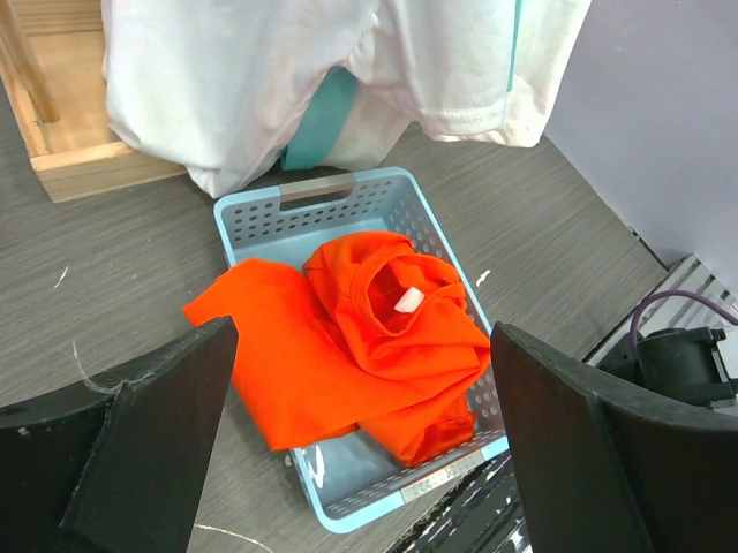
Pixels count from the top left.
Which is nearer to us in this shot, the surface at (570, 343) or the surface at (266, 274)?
the surface at (266, 274)
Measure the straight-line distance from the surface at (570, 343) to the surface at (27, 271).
58.8 centimetres
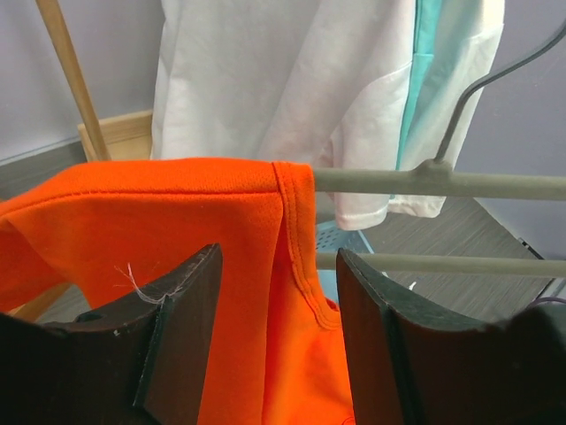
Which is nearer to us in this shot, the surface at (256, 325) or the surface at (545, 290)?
the surface at (256, 325)
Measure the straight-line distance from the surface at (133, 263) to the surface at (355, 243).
42.1 centimetres
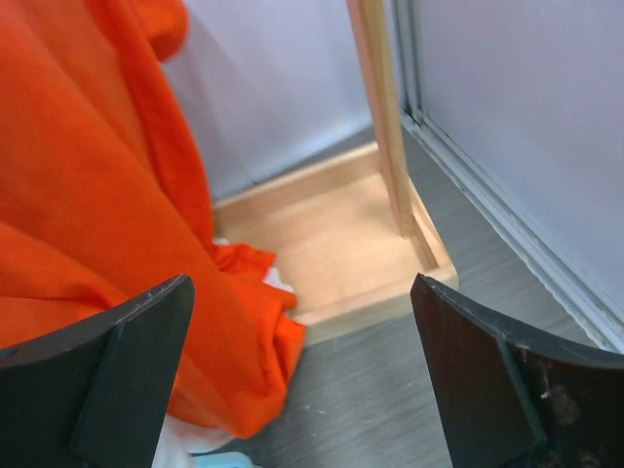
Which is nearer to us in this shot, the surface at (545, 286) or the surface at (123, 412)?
the surface at (123, 412)
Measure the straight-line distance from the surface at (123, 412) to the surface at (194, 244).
22.2 centimetres
